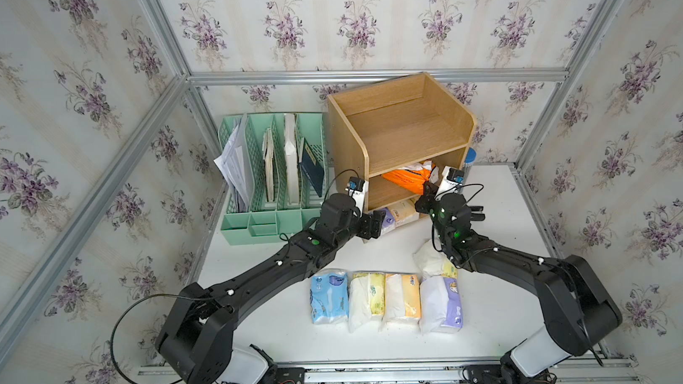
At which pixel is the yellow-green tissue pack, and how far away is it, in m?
(365, 289), 0.847 m
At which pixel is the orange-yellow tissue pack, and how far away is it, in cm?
(401, 292), 84.1 cm
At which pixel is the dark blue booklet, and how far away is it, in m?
(311, 171), 1.041 m
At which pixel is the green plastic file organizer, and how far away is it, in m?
(268, 163), 0.972 m
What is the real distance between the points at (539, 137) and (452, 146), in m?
0.525
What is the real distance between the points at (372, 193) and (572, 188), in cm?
65.7
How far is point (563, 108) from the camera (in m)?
1.026
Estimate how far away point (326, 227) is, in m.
0.626
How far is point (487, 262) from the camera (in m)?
0.605
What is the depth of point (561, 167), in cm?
104.7
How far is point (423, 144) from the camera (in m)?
0.839
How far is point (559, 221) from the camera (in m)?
1.054
